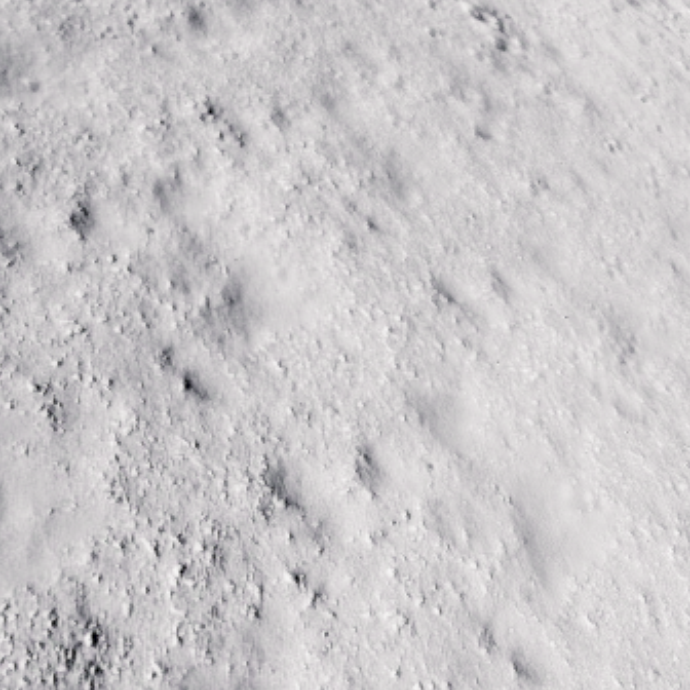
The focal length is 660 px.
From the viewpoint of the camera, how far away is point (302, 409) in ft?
23.3

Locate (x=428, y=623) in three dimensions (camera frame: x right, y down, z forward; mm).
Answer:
(745, 2624, 6308)

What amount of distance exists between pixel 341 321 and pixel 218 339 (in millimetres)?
1708

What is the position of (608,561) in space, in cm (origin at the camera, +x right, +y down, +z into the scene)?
(289, 244, 780)

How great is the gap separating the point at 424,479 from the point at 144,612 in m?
3.37

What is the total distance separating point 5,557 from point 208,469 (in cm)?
196

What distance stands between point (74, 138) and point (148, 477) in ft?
14.6

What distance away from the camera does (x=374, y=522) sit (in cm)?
668

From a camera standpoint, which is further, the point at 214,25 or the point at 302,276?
the point at 214,25

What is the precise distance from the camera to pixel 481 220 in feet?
35.4

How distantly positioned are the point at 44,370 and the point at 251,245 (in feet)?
10.8

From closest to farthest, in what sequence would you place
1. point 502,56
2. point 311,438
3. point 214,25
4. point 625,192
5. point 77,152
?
point 311,438 < point 77,152 < point 214,25 < point 625,192 < point 502,56

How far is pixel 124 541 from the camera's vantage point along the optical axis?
5.29 m

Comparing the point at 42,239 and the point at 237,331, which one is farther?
the point at 237,331

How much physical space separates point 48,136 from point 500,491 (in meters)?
6.68

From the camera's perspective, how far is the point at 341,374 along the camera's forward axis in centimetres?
764

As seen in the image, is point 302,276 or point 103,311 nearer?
point 103,311

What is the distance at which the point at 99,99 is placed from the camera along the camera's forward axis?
830 centimetres

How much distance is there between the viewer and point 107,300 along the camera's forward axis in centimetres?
659

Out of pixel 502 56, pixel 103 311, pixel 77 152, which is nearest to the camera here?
pixel 103 311

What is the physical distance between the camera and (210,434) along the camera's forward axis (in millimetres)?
6352

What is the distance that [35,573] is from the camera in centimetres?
477

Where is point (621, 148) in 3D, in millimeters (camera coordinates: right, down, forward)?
(5591, -4041, 14578)
